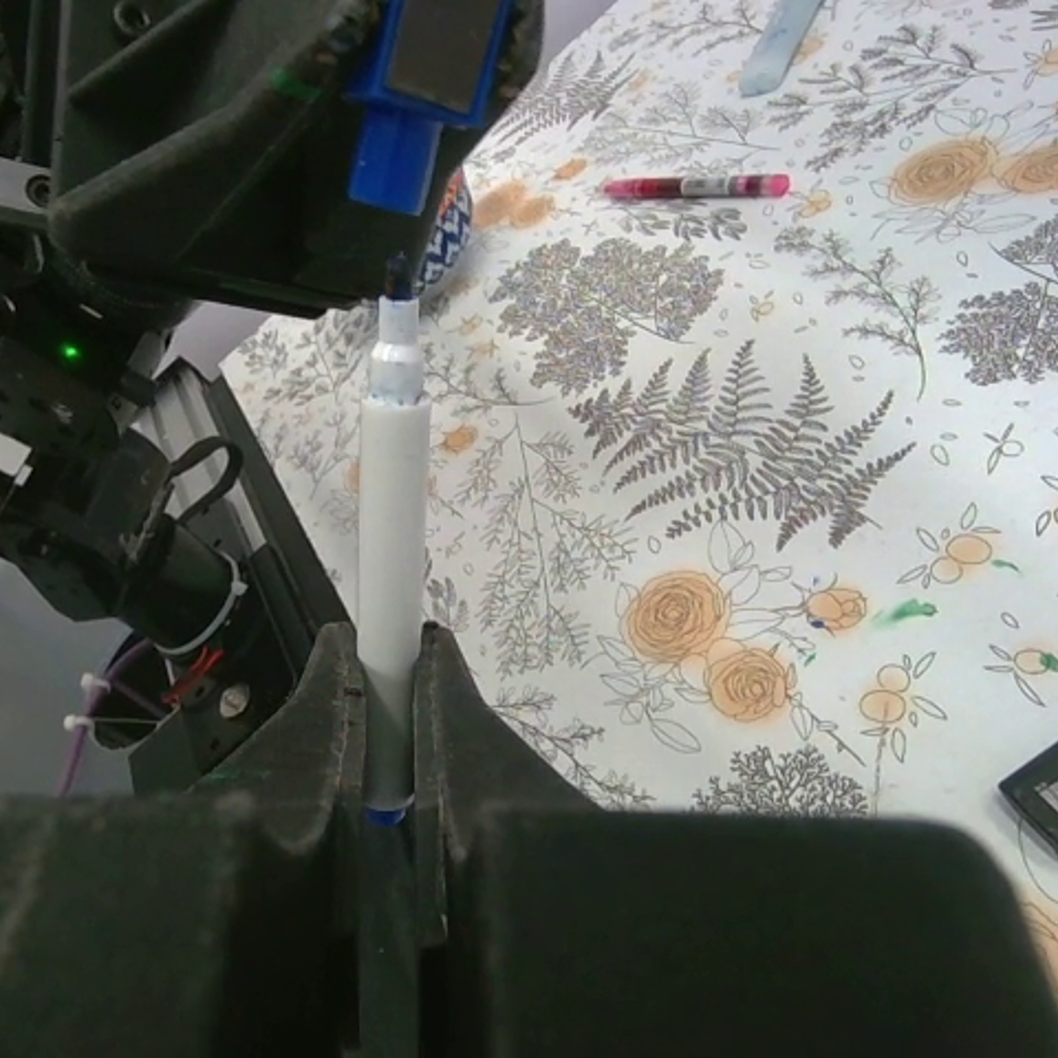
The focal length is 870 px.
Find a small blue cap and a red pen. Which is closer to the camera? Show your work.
Small blue cap: pixel (395, 155), depth ~ 9.7 cm
Red pen: pixel (646, 186), depth ~ 48.6 cm
Compare the depths: 9.7 < 48.6
Closer to the camera: small blue cap
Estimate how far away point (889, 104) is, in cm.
41.9
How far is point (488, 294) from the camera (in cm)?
52.8
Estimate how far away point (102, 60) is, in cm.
14.4
